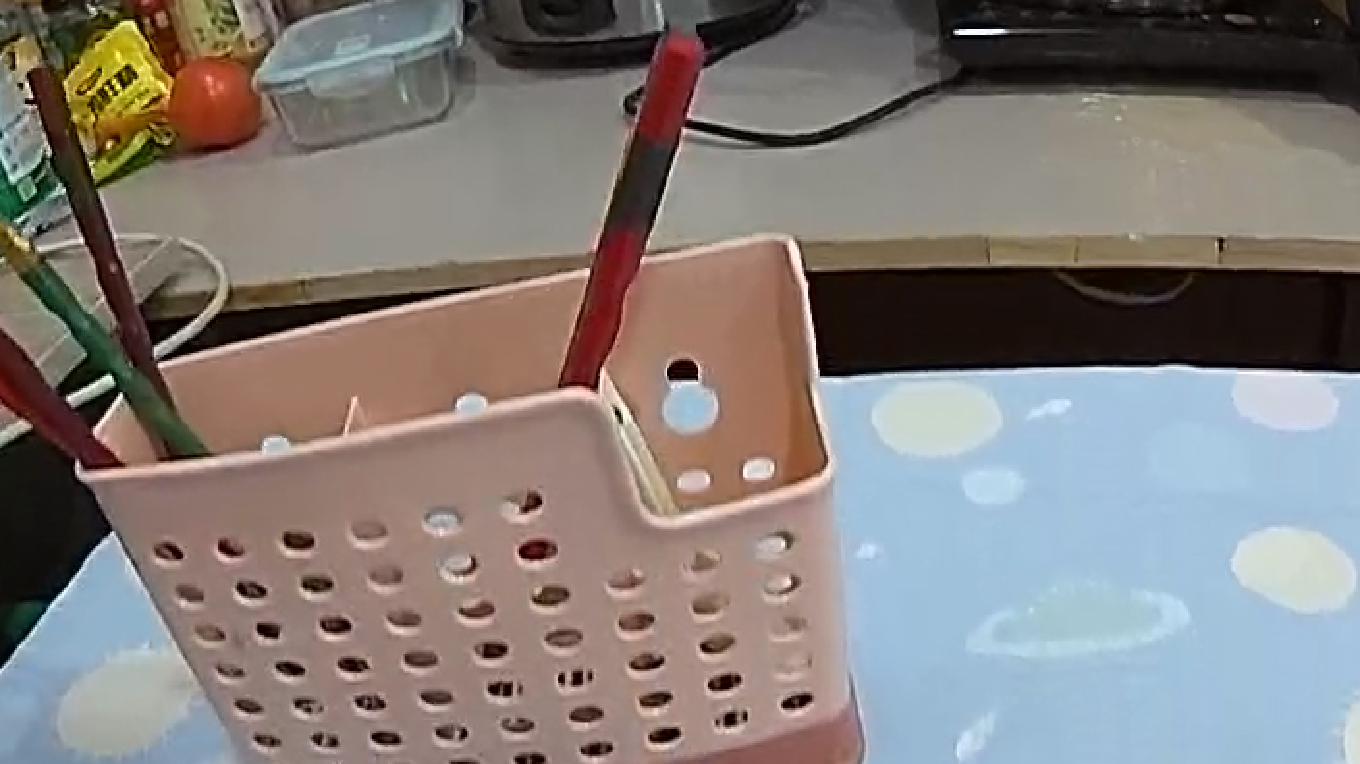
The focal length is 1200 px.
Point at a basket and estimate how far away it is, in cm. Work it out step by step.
Position in the image: (435, 604)
Opposite edges: (174, 639), (832, 505)
Size in pixels = sqrt((832 - 174)^2 + (639 - 505)^2) = 672 px
Actual size: about 17.9 cm
Depth = focal length * actual size / size in pixels = 1200 * 17.9 / 672 = 32.0 cm
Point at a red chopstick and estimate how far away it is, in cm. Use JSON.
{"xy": [681, 56], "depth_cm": 22.0}
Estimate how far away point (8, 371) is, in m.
0.266
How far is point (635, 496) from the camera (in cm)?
27.8
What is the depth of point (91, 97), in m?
0.935
